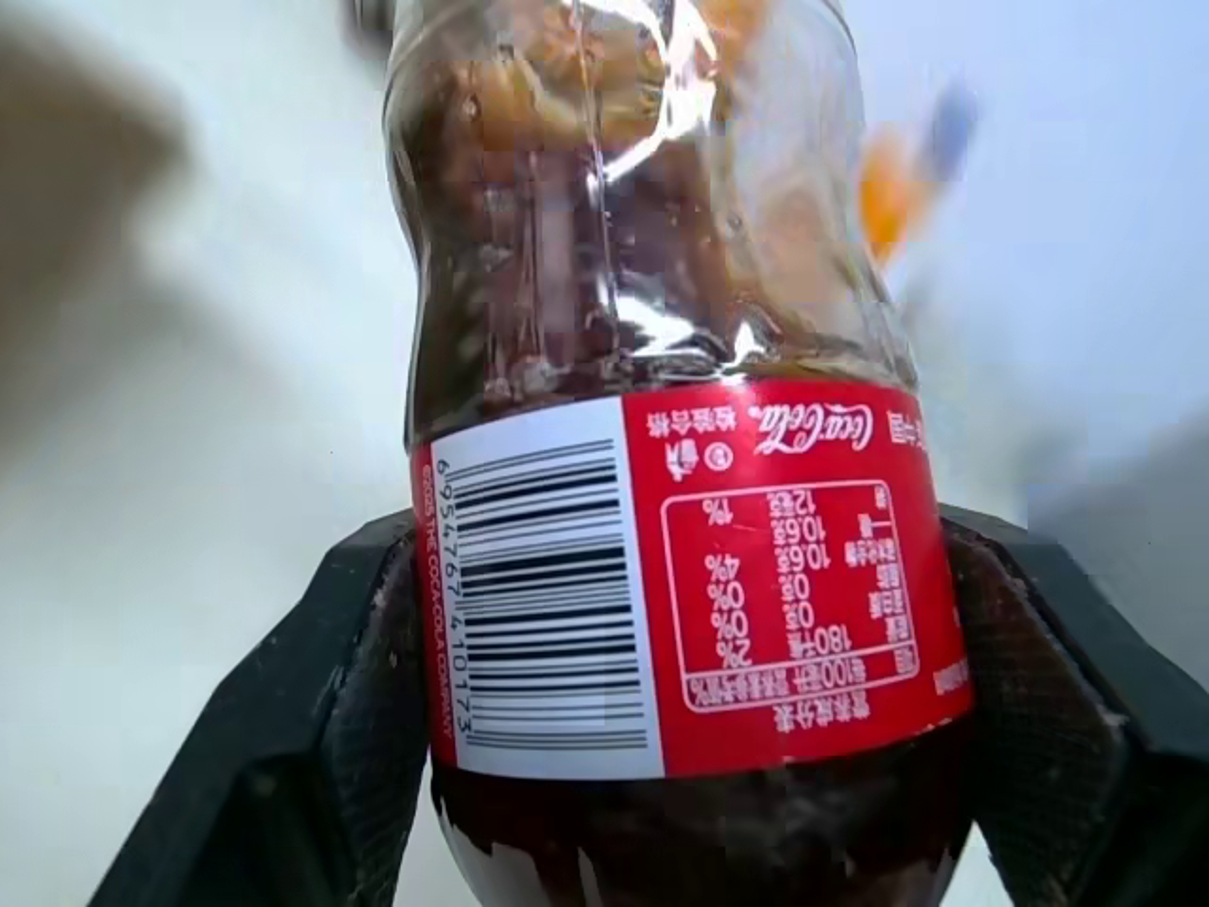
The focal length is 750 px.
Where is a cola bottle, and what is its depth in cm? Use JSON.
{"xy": [699, 679], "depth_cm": 6.2}
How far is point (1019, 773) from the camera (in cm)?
6.9
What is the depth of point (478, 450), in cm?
7.1
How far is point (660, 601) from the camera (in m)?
0.063
